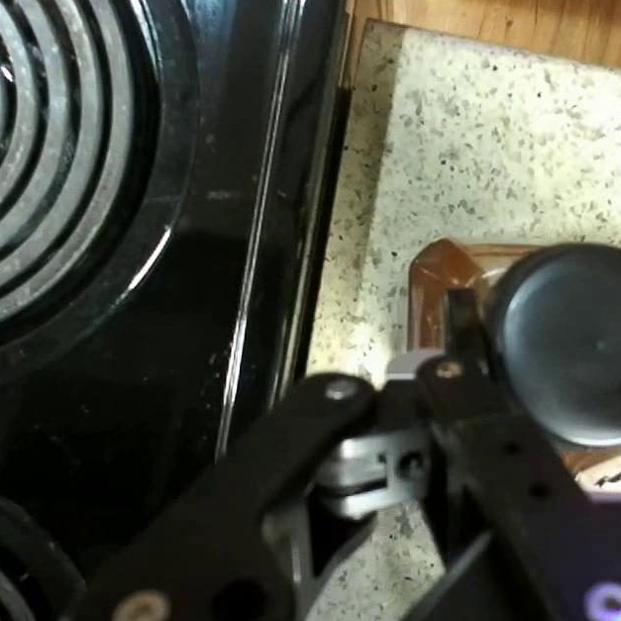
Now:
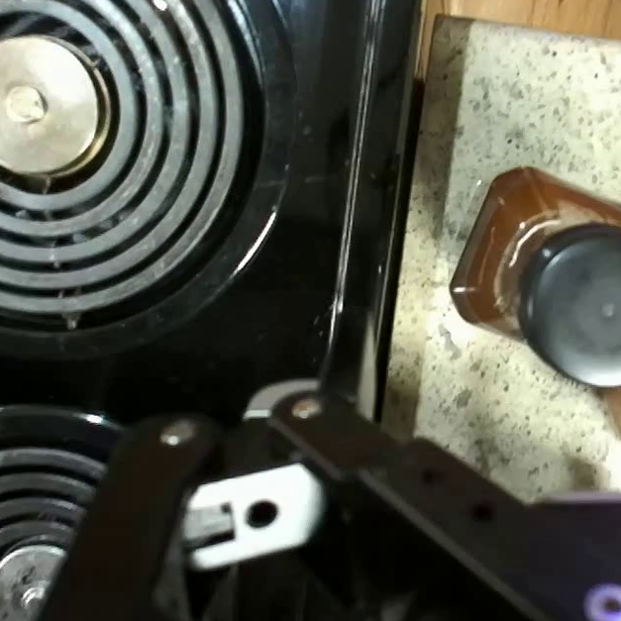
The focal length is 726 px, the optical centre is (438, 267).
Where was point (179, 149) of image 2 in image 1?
[54, 153]
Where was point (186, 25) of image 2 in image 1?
[69, 8]
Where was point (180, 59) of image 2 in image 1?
[60, 48]
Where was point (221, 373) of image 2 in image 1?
[97, 417]
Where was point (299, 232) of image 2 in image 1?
[198, 251]
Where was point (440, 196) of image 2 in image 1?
[364, 220]
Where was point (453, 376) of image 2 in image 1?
hidden
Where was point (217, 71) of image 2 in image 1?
[104, 64]
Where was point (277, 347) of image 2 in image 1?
[166, 388]
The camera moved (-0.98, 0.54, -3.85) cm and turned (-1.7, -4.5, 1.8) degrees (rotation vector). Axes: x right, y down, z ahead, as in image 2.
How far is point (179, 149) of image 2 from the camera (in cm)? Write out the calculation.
Match in image 1: (54, 153)
Lens distortion: small
Corrected for the turn = (54, 153) rotated by (1.7, 4.5, -1.8) degrees = (119, 146)
Shift in x = 119 - 179 = -60 px
Pixels from centre = 119 - 438 = -319 px
Depth = (focal length * move right - pixels from centre * move ahead) / shift = (726 * (-0.98) - (-319) * (-3.85)) / (-60) = (-711.48 - 1228.15) / (-60) = -1939.63 / (-60) = 32.3 cm
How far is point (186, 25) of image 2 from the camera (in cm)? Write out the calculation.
Match in image 1: (69, 8)
Lens distortion: small
Corrected for the turn = (69, 8) rotated by (1.7, 4.5, -1.8) degrees = (127, 4)
Shift in x = 127 - 186 = -59 px
Pixels from centre = 127 - 438 = -311 px
Depth = (focal length * move right - pixels from centre * move ahead) / shift = (726 * (-0.98) - (-311) * (-3.85)) / (-59) = (-711.48 - 1197.35) / (-59) = -1908.83 / (-59) = 32.4 cm
